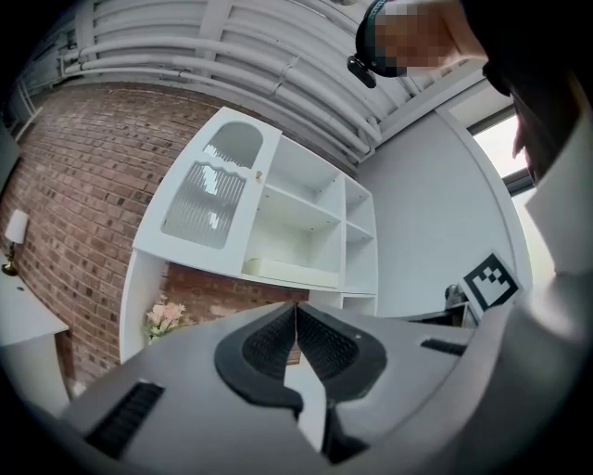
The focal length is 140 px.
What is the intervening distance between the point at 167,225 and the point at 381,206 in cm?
145.8

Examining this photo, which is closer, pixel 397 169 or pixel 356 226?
pixel 356 226

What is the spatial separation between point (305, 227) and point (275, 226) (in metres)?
0.16

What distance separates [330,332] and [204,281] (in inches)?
26.27

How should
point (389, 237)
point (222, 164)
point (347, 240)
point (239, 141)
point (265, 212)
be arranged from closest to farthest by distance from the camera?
point (222, 164) → point (239, 141) → point (265, 212) → point (347, 240) → point (389, 237)

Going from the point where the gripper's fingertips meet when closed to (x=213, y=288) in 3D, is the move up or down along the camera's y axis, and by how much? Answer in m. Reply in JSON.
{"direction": "down", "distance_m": 0.186}

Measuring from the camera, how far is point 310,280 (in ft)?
1.55

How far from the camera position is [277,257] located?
27.23 inches

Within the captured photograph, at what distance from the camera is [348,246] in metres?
0.90

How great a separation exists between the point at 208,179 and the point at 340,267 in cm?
58.2

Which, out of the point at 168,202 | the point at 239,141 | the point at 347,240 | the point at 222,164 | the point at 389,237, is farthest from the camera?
the point at 389,237

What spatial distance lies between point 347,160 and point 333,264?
4.695 feet

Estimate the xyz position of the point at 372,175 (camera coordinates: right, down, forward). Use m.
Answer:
(0.823, -0.657, 1.356)

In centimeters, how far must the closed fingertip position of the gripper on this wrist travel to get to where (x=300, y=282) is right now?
35.8

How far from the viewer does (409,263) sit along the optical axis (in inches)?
33.25

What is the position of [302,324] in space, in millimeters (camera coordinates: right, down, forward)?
(4, 67, 95)

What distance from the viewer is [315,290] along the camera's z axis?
68.0 centimetres

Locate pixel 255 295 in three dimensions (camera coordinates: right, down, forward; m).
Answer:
(-0.206, 0.296, 0.646)

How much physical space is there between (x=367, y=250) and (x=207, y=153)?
2.949 feet

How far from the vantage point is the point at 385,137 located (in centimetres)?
118.4

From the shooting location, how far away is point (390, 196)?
111.5cm

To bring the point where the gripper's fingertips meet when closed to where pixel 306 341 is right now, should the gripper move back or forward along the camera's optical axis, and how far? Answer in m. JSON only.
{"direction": "back", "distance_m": 0.019}

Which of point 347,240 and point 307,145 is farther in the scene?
point 307,145

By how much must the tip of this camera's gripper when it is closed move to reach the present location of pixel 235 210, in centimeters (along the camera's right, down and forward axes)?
(-18.6, -12.8, 27.6)

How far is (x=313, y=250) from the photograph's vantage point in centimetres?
76.1

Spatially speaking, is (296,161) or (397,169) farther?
(397,169)

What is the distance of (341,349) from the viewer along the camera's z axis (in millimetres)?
61
